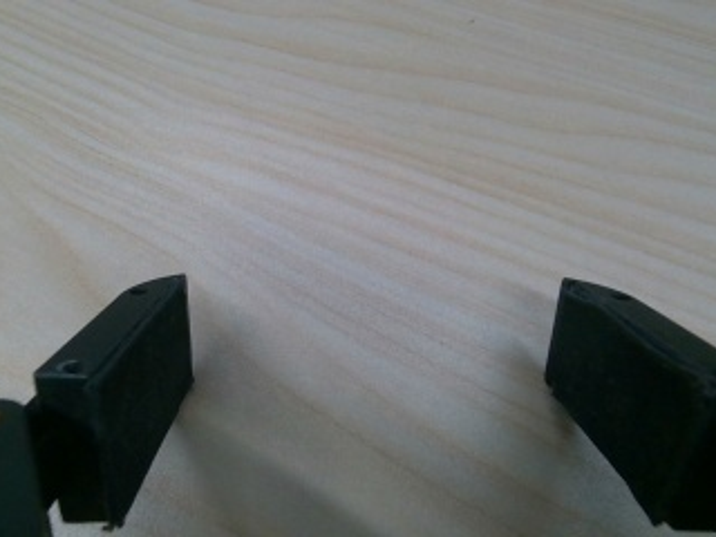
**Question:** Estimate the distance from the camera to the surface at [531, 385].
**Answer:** Approximately 10.5 centimetres

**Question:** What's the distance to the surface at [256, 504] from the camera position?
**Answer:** Approximately 8.9 centimetres

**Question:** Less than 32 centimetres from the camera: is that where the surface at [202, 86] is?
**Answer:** Yes

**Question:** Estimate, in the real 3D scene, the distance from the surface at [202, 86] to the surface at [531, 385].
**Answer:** Approximately 12.2 centimetres

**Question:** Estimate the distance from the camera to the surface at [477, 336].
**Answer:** Approximately 10.9 centimetres

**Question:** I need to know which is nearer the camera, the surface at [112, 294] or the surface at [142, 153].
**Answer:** The surface at [112, 294]

